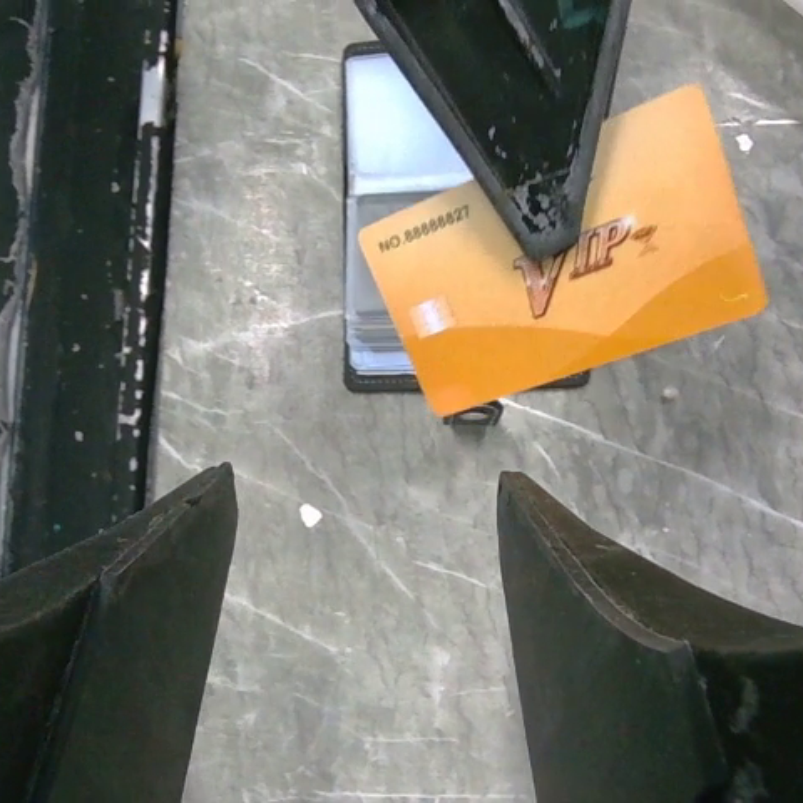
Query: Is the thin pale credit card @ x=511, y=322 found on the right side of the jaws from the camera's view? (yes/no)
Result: Yes.
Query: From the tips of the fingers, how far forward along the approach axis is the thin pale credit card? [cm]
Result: 4.8
